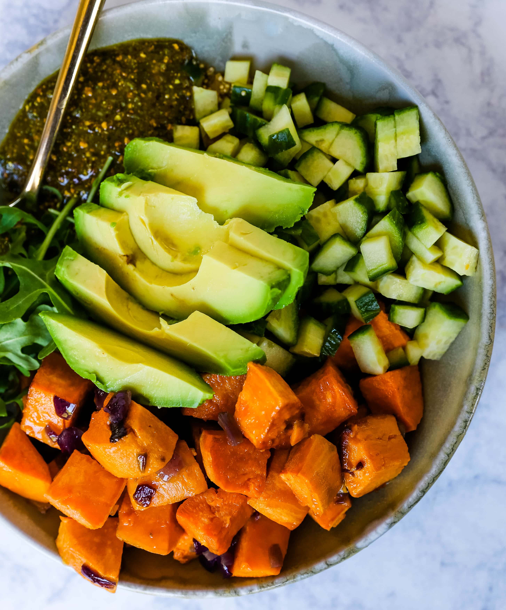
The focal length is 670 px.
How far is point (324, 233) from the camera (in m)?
0.293
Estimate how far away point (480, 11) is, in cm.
32.3
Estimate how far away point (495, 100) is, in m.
0.323
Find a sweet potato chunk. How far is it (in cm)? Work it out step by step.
Pixel: (132, 446)
Endpoints: (82, 438), (174, 446)
Apparent span = sqrt((174 - 82)**2 + (446 - 438)**2) = 92 px
Real span ~ 3.7 cm
Distance = focal length * real span / apparent span = 670 * 3.7 / 92 = 26.9 cm
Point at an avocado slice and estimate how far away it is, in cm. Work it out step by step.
Pixel: (182, 293)
Endpoints: (79, 238), (275, 304)
Apparent span = sqrt((275 - 79)**2 + (304 - 238)**2) = 207 px
Real span ~ 8.1 cm
Distance = focal length * real span / apparent span = 670 * 8.1 / 207 = 26.2 cm
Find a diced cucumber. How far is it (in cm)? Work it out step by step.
Pixel: (432, 276)
Endpoints: (406, 268), (461, 285)
Apparent span = sqrt((461 - 406)**2 + (285 - 268)**2) = 58 px
Real span ~ 2.4 cm
Distance = focal length * real span / apparent span = 670 * 2.4 / 58 = 27.7 cm
